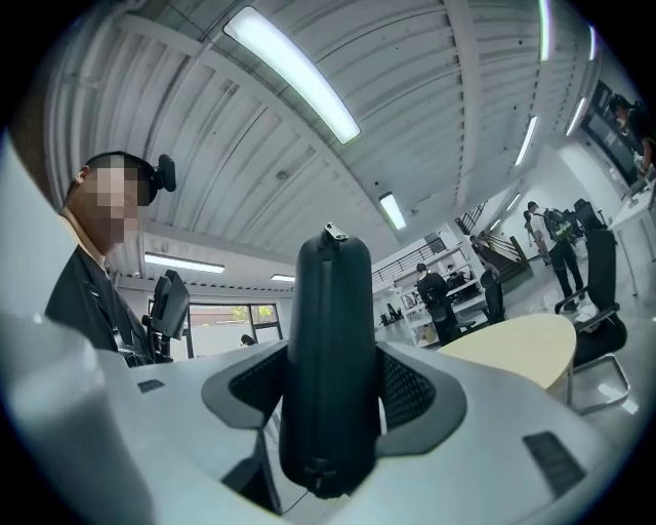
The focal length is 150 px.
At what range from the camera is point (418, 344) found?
3257mm

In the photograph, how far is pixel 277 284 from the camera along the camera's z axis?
4433 mm

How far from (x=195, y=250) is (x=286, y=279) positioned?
1.856m

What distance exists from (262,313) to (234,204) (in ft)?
12.067

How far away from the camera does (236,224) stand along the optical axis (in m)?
1.991

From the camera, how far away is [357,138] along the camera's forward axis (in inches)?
56.29

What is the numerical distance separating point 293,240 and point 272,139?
5.813ft

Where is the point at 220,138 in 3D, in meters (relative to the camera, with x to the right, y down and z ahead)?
(-1.002, -1.166, 1.001)

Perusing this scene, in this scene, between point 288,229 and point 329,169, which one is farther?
point 288,229

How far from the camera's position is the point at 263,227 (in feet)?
7.354

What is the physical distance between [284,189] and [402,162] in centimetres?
168.2

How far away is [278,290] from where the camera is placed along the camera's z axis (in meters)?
4.977

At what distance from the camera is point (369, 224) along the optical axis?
3.058m

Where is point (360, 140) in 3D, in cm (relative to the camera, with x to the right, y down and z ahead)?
(33.8, -142.1, 146.2)

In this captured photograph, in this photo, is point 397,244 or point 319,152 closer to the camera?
point 319,152

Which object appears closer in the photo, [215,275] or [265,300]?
[215,275]

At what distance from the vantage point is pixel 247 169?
1.383 m

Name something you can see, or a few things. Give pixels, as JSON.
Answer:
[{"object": "black case", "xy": [331, 359]}]
